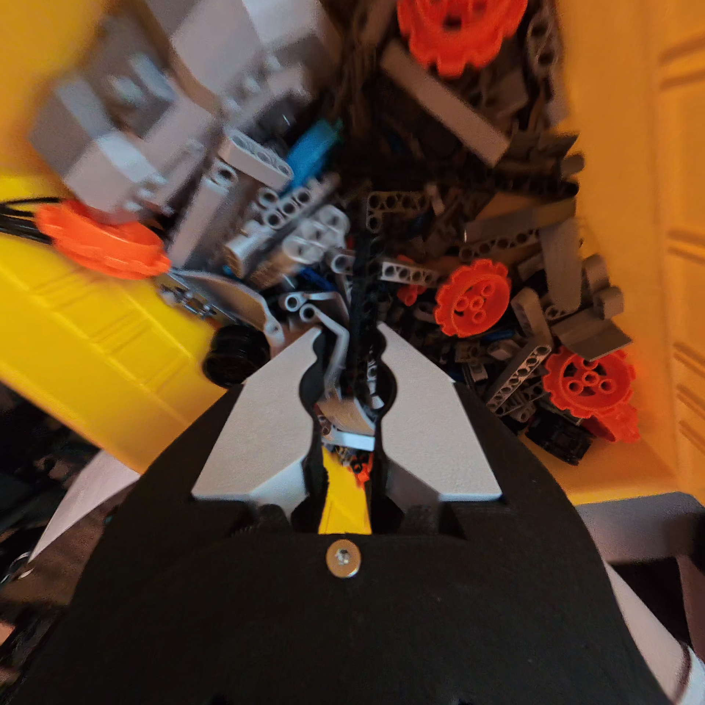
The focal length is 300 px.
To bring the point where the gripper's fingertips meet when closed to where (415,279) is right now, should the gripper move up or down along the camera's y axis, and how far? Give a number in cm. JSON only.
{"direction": "up", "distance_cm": 2.0}

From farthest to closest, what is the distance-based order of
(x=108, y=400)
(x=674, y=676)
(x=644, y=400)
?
(x=674, y=676) > (x=644, y=400) > (x=108, y=400)

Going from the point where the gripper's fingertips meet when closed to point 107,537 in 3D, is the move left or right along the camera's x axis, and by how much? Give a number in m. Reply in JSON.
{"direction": "left", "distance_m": 0.047}

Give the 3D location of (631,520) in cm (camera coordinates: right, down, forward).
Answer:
(24.3, 14.7, 25.8)

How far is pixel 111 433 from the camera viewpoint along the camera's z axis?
11.6cm

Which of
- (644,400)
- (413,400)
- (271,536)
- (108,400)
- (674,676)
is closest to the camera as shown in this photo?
(271,536)

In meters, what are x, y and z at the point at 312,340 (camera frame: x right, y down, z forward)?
(-0.016, -0.005, 0.117)

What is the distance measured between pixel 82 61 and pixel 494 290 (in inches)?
6.50

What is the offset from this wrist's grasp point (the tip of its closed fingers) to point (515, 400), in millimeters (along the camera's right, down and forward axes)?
(96, 42, 20)

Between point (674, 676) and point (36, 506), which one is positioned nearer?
point (674, 676)

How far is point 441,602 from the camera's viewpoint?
45 millimetres

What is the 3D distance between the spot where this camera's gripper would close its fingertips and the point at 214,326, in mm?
80

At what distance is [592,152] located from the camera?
108 millimetres

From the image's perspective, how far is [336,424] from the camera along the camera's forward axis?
16.9 centimetres

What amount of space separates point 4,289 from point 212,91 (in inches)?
3.85

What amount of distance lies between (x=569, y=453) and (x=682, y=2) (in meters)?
0.177

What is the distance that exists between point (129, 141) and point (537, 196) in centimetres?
15.2

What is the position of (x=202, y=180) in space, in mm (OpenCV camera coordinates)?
(-52, -59, 102)

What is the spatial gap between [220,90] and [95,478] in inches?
47.01

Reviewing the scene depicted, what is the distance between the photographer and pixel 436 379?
0.096 metres

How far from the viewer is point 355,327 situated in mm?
130

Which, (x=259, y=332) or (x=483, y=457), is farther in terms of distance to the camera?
(x=259, y=332)

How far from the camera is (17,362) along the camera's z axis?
99 mm

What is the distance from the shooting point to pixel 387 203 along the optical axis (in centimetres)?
11.7

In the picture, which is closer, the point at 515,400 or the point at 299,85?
the point at 299,85

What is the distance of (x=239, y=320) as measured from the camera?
5.95 inches

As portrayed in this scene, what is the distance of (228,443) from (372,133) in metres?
0.119
